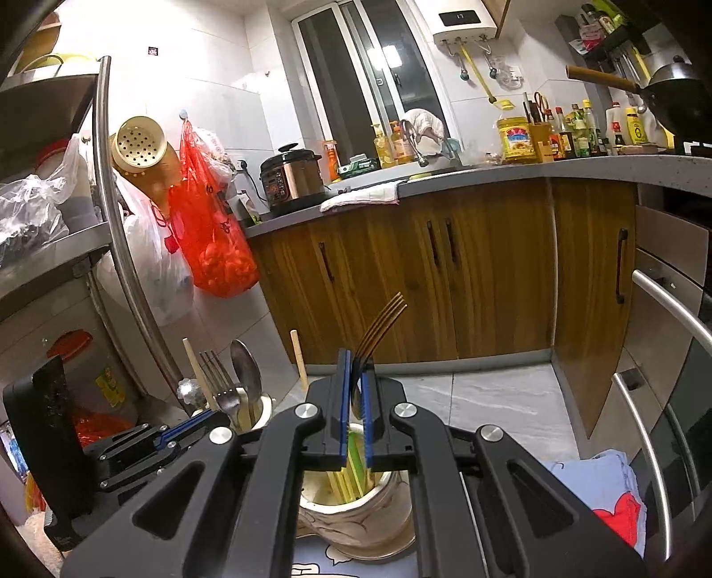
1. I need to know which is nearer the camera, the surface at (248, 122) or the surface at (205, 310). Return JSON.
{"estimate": "surface at (205, 310)"}
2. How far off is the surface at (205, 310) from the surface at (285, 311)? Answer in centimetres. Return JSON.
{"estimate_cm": 39.0}
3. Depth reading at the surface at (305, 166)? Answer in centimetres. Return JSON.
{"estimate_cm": 109.4}
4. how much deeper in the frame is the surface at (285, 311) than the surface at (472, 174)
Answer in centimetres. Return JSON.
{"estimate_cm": 48.0}
